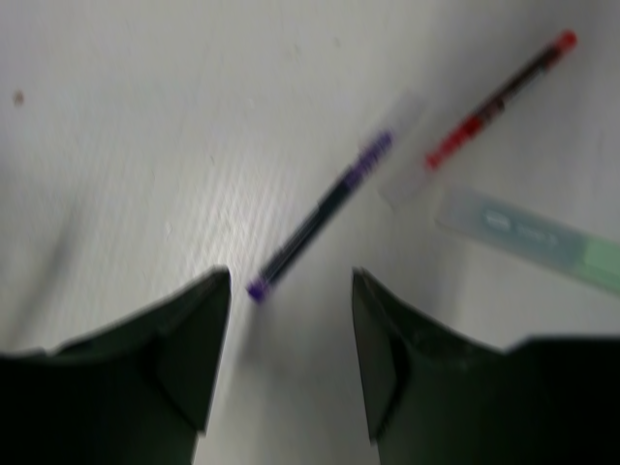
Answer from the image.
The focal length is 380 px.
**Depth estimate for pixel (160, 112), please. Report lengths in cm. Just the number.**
20.9

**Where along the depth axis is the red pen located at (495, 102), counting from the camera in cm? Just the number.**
20.7

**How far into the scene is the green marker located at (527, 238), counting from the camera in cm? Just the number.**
19.8

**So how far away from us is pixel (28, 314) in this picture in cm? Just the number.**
19.7

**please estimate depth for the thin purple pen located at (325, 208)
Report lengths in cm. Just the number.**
20.2

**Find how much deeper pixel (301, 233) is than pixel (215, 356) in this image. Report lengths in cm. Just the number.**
7.7

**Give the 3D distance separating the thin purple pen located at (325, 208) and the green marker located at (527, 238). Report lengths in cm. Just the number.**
10.7

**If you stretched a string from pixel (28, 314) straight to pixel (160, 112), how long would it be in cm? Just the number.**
12.8

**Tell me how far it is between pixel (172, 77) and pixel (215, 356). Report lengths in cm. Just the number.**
16.0

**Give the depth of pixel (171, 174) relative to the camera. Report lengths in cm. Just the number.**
20.5

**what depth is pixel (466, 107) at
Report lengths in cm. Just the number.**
21.1

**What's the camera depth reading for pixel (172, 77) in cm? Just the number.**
21.1

